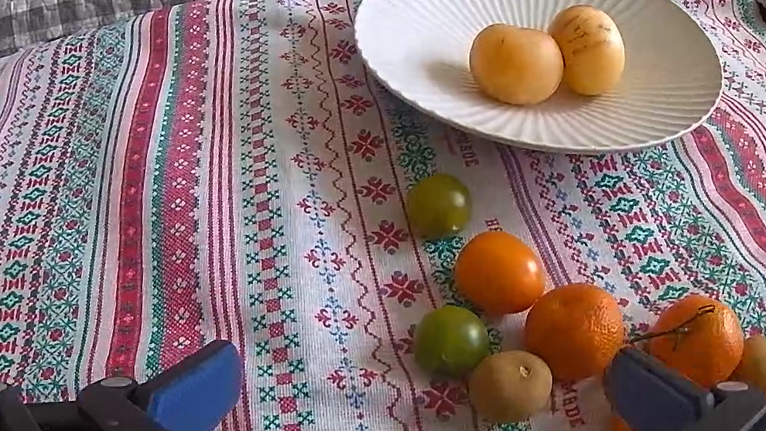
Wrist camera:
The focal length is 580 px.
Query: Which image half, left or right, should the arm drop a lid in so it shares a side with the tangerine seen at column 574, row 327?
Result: Right
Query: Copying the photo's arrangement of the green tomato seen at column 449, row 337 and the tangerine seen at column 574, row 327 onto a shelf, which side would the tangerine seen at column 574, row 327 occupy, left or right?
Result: Right
